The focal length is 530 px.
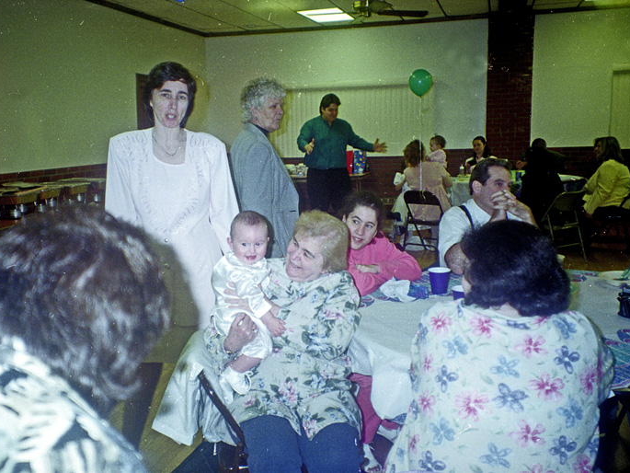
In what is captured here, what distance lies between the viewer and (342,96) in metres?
9.88

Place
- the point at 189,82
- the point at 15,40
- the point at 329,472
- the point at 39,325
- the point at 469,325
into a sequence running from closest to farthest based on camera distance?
the point at 39,325
the point at 469,325
the point at 329,472
the point at 189,82
the point at 15,40

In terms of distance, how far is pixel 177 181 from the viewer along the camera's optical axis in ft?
7.68

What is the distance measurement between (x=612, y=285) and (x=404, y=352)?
109 cm

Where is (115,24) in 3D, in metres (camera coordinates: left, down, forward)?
(2.70, -2.87, 7.19)

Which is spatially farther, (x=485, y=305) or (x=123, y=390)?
(x=485, y=305)

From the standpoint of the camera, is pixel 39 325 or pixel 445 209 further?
pixel 445 209

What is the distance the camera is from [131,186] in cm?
233

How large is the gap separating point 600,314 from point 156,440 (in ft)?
6.81

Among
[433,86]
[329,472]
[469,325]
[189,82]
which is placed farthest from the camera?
[433,86]

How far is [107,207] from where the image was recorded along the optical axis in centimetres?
234

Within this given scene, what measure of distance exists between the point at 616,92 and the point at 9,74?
873 centimetres

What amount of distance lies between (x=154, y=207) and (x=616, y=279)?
2046 millimetres

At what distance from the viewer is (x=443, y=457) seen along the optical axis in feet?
4.52

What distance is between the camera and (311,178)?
6336 mm

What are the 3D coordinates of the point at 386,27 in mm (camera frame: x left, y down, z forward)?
(-1259, -3678, 9428)

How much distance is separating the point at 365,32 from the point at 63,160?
5751 mm

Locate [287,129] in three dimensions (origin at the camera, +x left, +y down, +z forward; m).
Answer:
(0.53, -2.05, 10.24)

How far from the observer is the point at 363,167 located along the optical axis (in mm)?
8213

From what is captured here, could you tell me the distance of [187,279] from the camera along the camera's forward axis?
2.44 metres

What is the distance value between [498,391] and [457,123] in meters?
8.57

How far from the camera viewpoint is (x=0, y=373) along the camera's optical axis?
576 mm

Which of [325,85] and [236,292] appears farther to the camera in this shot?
[325,85]
